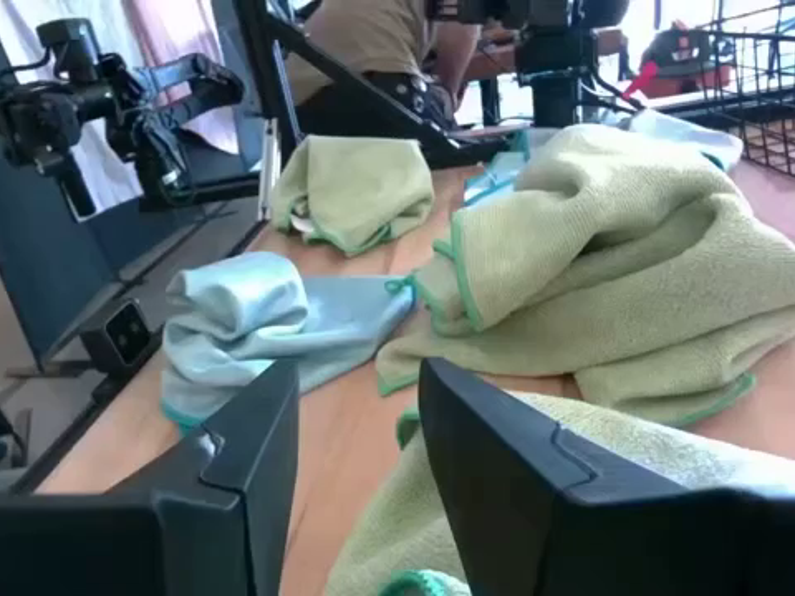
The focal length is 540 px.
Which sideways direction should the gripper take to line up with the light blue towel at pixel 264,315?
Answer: left
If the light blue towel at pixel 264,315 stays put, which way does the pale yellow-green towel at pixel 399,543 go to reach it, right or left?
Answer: left
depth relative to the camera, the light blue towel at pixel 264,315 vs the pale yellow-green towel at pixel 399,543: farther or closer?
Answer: farther
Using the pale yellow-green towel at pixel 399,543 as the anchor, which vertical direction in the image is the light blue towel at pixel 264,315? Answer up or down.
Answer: up
